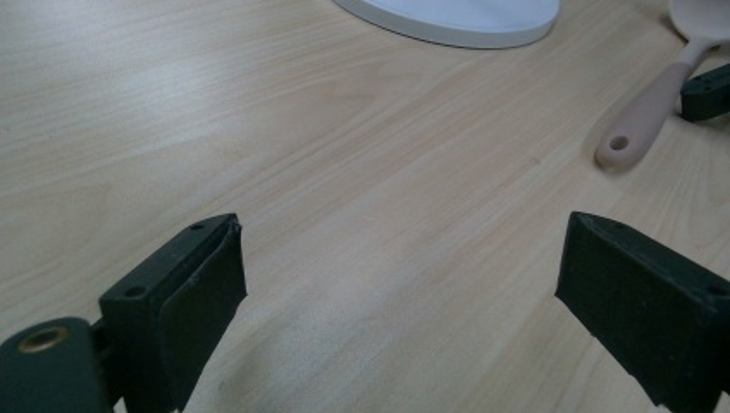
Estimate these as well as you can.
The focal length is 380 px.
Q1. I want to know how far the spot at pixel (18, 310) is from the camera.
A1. 11.9 cm

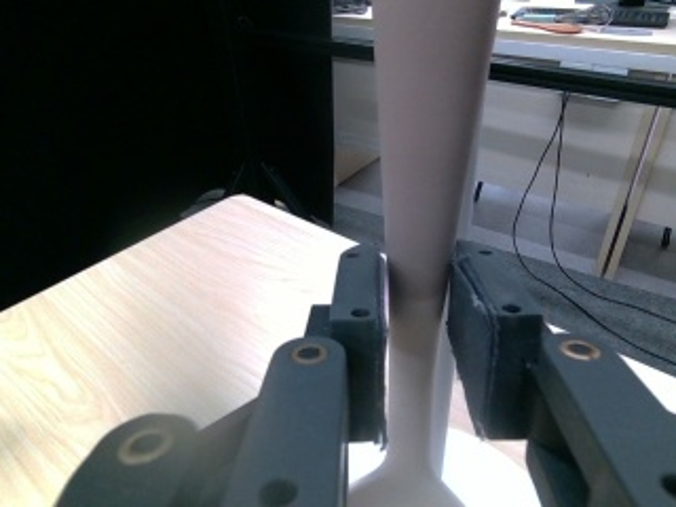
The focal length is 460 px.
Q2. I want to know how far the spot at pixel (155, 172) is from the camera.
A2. 148.7 cm

